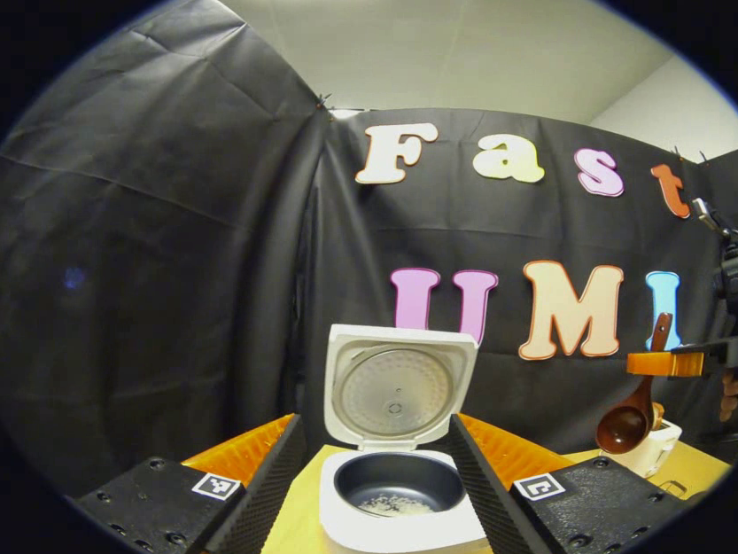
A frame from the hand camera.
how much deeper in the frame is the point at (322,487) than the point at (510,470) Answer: About 0.229 m
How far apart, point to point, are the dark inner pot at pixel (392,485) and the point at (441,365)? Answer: About 0.294 m
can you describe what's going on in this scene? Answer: a gripper with black and orange fingers is pointed at an open white rice cooker with some rice in its dark pot. off to the right, another gripper is holding a brown ladle or spoon. behind it all is a black sheet decorated with big colorful letters.
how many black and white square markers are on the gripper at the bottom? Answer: there are two, one on each side.
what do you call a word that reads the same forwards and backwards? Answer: it's called a palindrome, like "level" or "radar".
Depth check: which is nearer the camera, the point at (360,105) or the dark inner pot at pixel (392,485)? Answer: The dark inner pot at pixel (392,485)
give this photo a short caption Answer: robot gripper facing an open rice cooker
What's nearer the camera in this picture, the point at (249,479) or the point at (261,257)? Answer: The point at (249,479)
